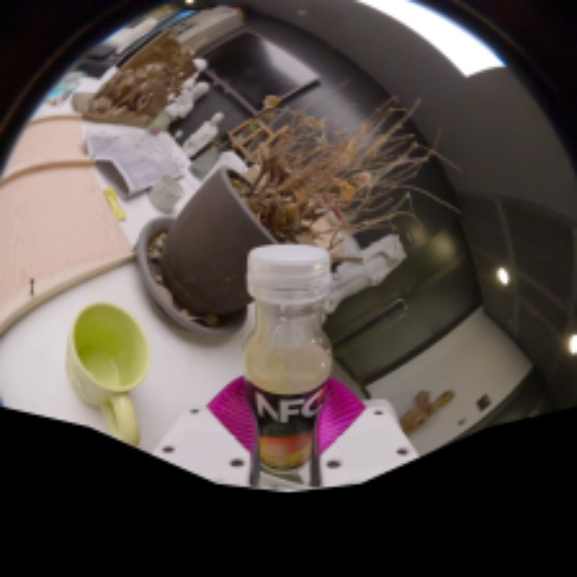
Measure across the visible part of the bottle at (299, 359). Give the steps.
True size: about 3.9 cm
Opposite edges: (245, 359), (331, 359)
Size in the image = 331 - 245 = 86 px
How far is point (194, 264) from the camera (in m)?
0.30
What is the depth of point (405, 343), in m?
3.16
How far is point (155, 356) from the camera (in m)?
0.26
